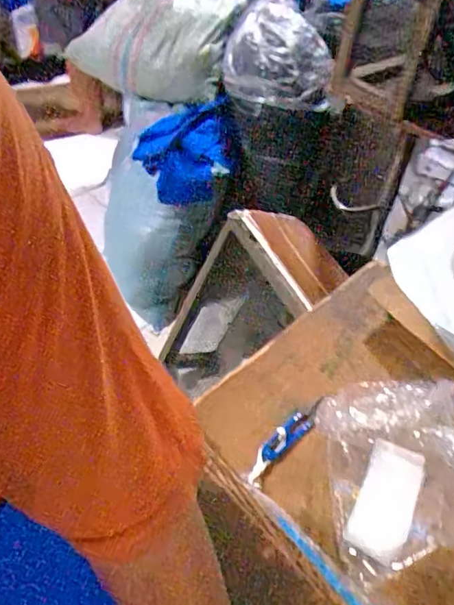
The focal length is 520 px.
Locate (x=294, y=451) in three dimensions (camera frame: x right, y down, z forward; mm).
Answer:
(85, 186, 659)

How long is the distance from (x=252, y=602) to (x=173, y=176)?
127.7 cm

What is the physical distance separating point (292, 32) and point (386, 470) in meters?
1.30

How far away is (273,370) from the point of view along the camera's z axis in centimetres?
75.1

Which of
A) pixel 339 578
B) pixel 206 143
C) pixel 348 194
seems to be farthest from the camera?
pixel 348 194

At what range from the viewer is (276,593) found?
529 mm

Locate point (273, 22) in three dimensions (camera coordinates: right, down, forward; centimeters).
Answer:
(13.6, -82.4, 152.6)

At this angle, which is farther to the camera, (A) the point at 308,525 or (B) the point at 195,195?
(B) the point at 195,195

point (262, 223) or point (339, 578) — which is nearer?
point (339, 578)

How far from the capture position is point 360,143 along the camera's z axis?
157.8 cm

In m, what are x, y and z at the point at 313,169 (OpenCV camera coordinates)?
(0.289, -0.443, 1.736)

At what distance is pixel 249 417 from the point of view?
740 mm

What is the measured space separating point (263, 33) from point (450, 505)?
1419 millimetres

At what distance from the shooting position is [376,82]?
144.0 centimetres

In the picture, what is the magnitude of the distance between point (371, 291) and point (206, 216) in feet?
2.86

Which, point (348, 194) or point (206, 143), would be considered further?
point (348, 194)

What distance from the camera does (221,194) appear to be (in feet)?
5.15

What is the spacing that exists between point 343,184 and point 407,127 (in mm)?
317

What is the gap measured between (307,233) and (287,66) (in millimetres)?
526

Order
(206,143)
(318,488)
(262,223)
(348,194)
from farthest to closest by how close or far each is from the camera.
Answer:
(348,194) > (206,143) > (262,223) > (318,488)

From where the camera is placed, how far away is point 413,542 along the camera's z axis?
610 millimetres

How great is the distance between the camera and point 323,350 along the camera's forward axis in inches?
31.21

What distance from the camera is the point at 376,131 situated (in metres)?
1.52
